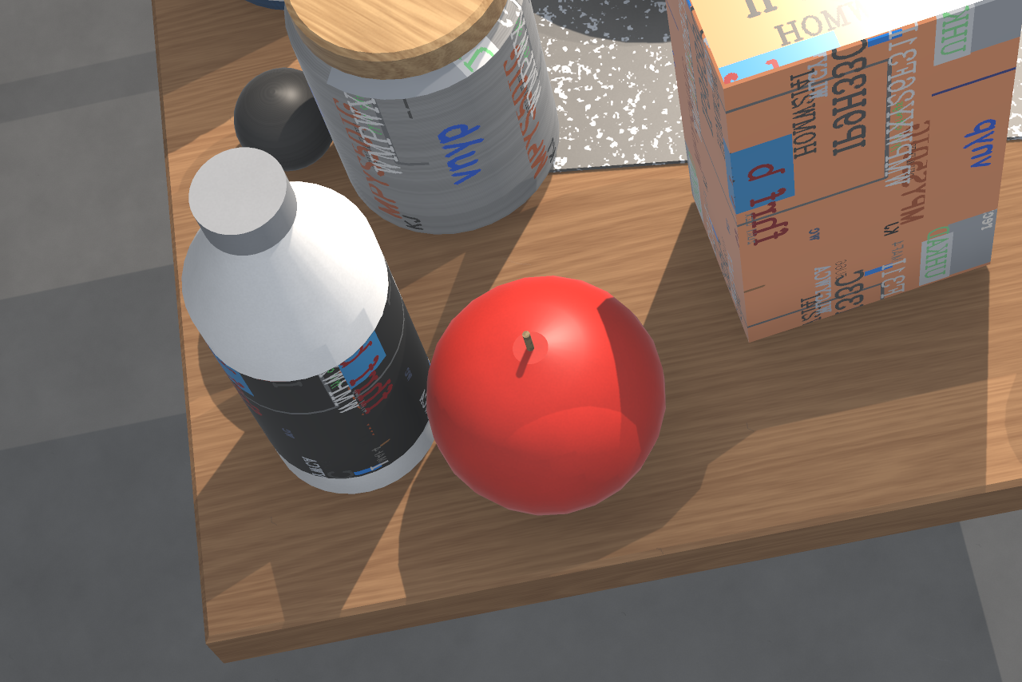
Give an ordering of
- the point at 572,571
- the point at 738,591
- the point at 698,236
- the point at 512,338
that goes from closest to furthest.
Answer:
the point at 512,338 → the point at 572,571 → the point at 698,236 → the point at 738,591

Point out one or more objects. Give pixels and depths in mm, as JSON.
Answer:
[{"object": "bottle", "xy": [306, 323], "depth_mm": 634}]

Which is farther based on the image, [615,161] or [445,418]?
[615,161]

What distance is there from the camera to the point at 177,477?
5.073 feet

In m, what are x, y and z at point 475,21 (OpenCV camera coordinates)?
(-0.012, -0.106, 0.676)

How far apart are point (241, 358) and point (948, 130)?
235 mm

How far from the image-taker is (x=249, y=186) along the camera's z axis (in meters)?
0.61

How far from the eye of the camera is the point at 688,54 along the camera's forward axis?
64.4 centimetres

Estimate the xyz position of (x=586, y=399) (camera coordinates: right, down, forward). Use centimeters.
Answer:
(2.5, 1.9, 66.7)

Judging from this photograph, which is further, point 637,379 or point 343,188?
point 343,188

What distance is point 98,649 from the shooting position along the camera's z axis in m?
1.50

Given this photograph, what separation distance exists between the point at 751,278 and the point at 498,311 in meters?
0.09

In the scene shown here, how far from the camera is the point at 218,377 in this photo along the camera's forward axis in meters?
0.77

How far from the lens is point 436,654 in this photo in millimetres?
1456

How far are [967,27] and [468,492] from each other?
0.25m

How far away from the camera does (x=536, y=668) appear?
144.0cm

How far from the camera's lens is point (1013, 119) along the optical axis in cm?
76.6

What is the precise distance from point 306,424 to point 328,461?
0.106 ft
